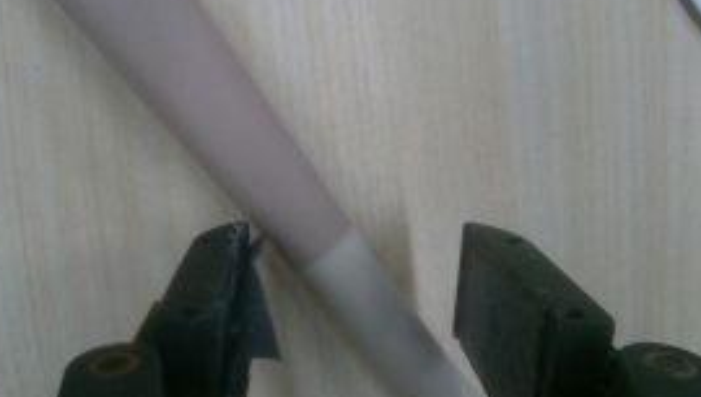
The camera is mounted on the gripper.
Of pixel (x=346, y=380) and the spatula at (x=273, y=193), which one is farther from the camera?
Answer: pixel (x=346, y=380)
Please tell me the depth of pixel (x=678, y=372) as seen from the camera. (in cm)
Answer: about 6.8 centimeters
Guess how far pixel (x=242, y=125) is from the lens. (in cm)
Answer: about 9.5 centimeters
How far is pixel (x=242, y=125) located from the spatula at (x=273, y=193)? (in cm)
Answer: about 1.3 centimeters
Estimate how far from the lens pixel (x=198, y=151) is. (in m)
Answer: about 0.103 meters
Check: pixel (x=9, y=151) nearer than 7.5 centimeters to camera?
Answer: no
